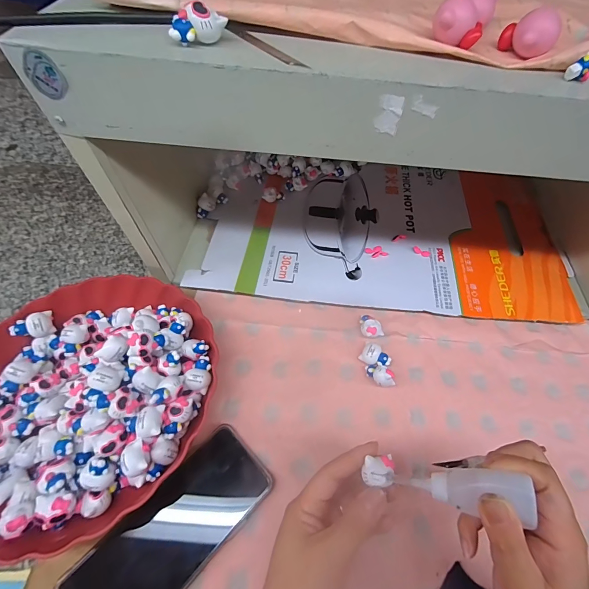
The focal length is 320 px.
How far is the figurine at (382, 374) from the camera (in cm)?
36.5
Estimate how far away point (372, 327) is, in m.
0.40
